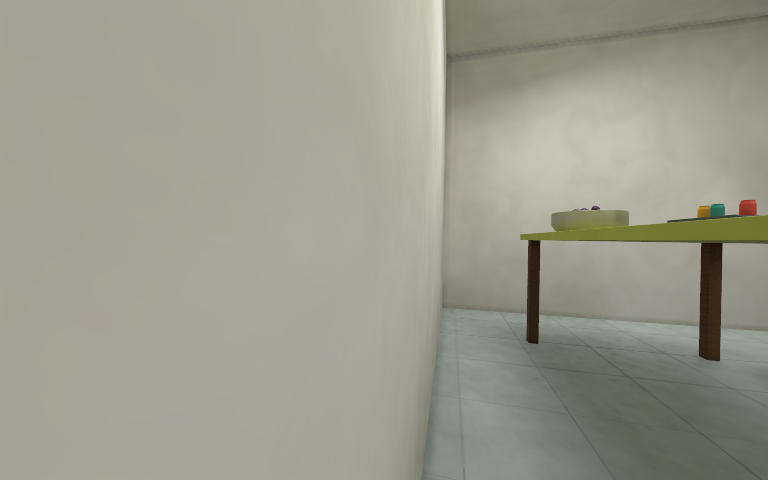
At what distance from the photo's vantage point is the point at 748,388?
131.3cm

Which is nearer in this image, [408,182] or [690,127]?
[408,182]

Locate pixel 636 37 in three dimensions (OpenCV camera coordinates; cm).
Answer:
(218.2, -175.0, 238.8)

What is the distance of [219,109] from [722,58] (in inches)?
150.62

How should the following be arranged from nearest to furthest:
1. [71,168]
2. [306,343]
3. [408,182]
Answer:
[71,168], [306,343], [408,182]

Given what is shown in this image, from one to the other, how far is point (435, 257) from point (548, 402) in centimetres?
77.1

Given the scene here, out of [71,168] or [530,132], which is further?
[530,132]

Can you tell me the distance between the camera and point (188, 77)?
74 millimetres

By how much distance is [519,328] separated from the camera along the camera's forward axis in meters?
2.156

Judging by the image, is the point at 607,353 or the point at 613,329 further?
the point at 613,329

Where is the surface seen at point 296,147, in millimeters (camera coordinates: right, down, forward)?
(-40, -42, 126)

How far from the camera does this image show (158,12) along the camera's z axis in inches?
2.61

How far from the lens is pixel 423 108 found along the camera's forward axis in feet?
2.206

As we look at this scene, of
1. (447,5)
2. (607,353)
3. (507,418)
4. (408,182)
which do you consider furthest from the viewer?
(447,5)

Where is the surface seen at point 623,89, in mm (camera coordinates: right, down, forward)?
(2090, -1313, 2410)

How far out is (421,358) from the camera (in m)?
0.733

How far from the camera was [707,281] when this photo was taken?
5.354 ft

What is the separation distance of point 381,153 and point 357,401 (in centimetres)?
22.4

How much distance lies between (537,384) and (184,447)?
1.600 meters

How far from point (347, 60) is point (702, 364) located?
243.6 centimetres

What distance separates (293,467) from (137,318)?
0.110 m

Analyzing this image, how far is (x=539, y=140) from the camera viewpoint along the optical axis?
101.00 inches

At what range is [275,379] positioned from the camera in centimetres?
11.4
